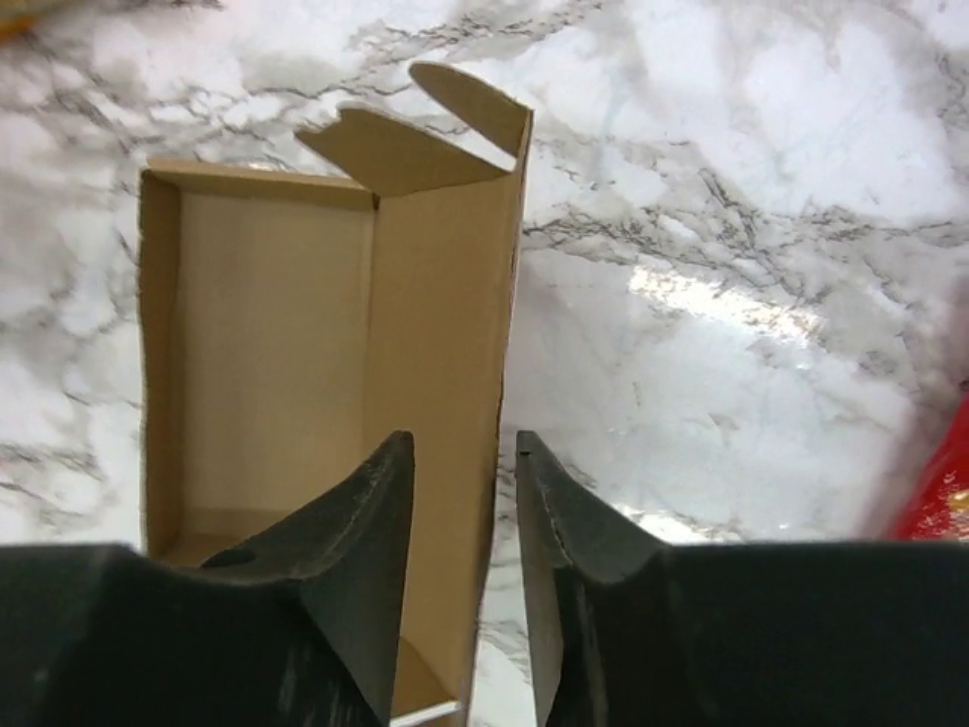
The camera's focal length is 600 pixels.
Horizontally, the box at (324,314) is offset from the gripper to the left.
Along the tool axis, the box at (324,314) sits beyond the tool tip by 0.129 m.
